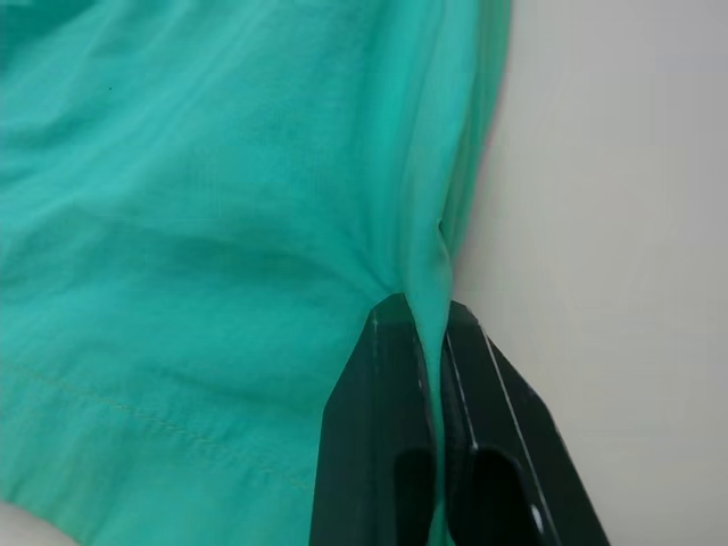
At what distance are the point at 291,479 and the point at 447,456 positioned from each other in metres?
0.04

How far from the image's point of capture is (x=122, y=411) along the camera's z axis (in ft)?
0.33

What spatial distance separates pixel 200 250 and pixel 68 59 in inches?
3.81

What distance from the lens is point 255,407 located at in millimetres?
94

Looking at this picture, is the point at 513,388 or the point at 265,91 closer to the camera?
the point at 513,388

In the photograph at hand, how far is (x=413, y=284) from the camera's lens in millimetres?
78

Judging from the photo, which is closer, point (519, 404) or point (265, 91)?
point (519, 404)

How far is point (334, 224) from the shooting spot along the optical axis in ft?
0.32

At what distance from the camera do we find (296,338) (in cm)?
9.5

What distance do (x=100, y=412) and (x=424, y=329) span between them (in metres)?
0.08

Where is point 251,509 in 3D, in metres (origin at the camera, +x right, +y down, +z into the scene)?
(-0.023, 0.049, 0.092)

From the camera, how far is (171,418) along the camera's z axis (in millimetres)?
97

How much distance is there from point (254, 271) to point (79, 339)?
0.153 ft

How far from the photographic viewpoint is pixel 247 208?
0.324ft

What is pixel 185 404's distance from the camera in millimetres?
97

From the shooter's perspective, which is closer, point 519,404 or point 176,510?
point 519,404

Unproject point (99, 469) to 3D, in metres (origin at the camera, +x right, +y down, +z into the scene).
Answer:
(-0.059, 0.044, 0.099)

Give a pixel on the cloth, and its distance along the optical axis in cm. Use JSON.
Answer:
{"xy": [205, 217], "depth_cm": 10.1}
